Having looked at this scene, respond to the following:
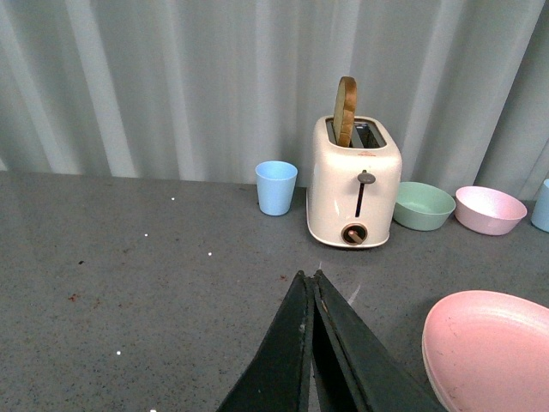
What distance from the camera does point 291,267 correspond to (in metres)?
0.518

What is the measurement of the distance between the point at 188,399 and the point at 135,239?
11.72 inches

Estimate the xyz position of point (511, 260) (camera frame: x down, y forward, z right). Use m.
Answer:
(0.080, 0.551, 0.386)

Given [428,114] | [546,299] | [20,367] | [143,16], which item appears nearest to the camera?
[20,367]

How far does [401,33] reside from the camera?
57.9 cm

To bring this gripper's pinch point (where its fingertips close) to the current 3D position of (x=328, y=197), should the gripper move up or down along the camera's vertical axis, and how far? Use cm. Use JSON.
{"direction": "up", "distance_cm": 4.1}

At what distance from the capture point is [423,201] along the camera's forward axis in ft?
2.172

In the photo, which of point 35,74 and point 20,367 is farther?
point 35,74

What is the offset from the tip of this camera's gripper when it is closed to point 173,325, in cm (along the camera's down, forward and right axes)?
(11.8, 31.4, -13.1)

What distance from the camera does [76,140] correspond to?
719mm

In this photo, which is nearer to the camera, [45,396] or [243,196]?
[45,396]

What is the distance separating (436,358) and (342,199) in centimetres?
22.9

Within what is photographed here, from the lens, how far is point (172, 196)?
68.8 cm

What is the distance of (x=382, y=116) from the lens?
0.659 m

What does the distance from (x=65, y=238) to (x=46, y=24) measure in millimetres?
383

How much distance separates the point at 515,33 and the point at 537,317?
0.431 metres

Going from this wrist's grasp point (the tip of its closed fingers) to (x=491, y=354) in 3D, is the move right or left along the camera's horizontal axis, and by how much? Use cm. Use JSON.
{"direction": "right", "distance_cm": 24.0}

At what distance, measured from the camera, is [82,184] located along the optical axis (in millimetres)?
714

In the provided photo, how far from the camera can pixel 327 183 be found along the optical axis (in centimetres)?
49.3

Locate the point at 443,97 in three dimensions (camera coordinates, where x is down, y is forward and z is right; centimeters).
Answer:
(-21.1, 63.0, 31.5)

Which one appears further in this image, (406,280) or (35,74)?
(35,74)

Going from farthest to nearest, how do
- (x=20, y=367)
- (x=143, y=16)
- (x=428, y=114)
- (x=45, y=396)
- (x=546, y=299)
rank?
(x=428, y=114) > (x=143, y=16) > (x=546, y=299) > (x=20, y=367) > (x=45, y=396)

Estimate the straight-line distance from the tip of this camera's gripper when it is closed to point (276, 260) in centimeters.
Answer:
43.1

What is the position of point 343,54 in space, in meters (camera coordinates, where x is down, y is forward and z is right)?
(-0.268, 0.585, 0.119)

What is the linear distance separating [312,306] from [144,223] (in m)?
0.572

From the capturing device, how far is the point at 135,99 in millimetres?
664

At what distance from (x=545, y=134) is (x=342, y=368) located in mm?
753
